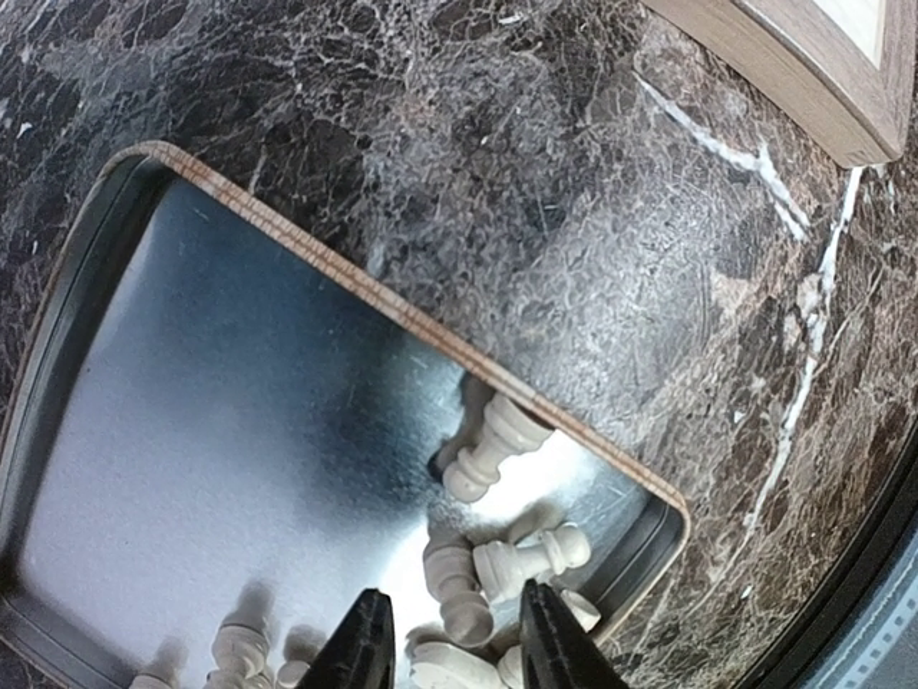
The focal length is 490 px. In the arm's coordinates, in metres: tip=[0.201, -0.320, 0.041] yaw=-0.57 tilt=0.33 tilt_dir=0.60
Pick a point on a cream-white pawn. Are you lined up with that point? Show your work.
Cream-white pawn: pixel (511, 431)
Going straight down, the gripper lands at: (445, 551)
Gap right in the image ~ 0.013 m
Gap up in the image ~ 0.036 m
Image right, in the arm's axes = (cos(yaw), sin(yaw)) = (cos(-0.57), sin(-0.57)) = (0.842, -0.540)
Image up, in the arm's axes = (-sin(yaw), cos(yaw)) = (0.540, 0.842)
Move = gap right * image right + gap up * image up = 0.013 * (0.842, -0.540) + 0.036 * (0.540, 0.842) = (0.030, 0.023) m
Target = tip + move = (0.201, -0.320) + (0.030, 0.023) = (0.231, -0.297) m
Distance to move = sqrt(0.030**2 + 0.023**2) = 0.038 m
Lined up (within 0.02 m)? 0.038 >= 0.02, so no
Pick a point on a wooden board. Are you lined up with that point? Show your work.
Wooden board: pixel (834, 61)
Going straight down, the gripper lands at: (445, 551)
Gap right in the image ~ 0.107 m
Gap up in the image ~ 0.129 m
Image right, in the arm's axes = (cos(yaw), sin(yaw)) = (cos(-0.57), sin(-0.57)) = (0.842, -0.540)
Image up, in the arm's axes = (-sin(yaw), cos(yaw)) = (0.540, 0.842)
Move = gap right * image right + gap up * image up = 0.107 * (0.842, -0.540) + 0.129 * (0.540, 0.842) = (0.160, 0.051) m
Target = tip + move = (0.201, -0.320) + (0.160, 0.051) = (0.361, -0.269) m
Distance to move = sqrt(0.160**2 + 0.051**2) = 0.168 m
Lined up (within 0.02 m)? 0.168 >= 0.02, so no
